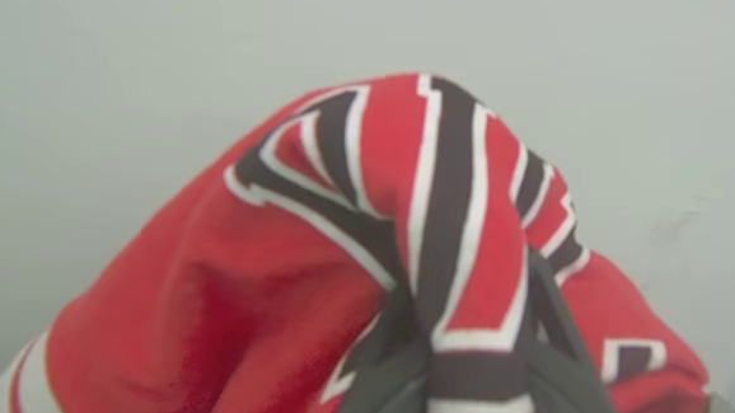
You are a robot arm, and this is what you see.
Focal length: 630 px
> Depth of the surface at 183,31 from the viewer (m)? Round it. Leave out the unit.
0.49
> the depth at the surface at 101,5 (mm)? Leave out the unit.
469
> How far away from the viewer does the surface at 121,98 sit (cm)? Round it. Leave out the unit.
50
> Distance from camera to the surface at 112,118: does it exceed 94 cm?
nope
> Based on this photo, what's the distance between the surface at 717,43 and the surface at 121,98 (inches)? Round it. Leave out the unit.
23
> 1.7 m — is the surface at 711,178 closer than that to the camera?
yep
